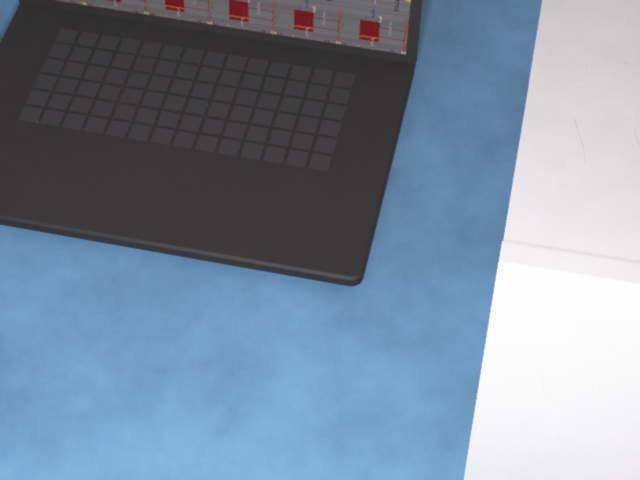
Guess how far the laptop seen at 207,126 is from the lens. (Unit: mm) Number only.
Answer:
1205
Guess how far the surface at 173,420 is from the lens. (Unit: mm) Number only.
Answer:
1047
Guess how far the surface at 169,438 is from the lens. (Unit: mm) Number only.
Answer:
1038
Guess how far the surface at 575,152 is from the lens. (Unit: mm) Number only.
Answer:
780
Guess how far the surface at 564,243 is from the lens. (Unit: mm) Number only.
Answer:
743
Guess how far the surface at 113,166 is from the lens. (Unit: mm) Number only.
Answer:
1179
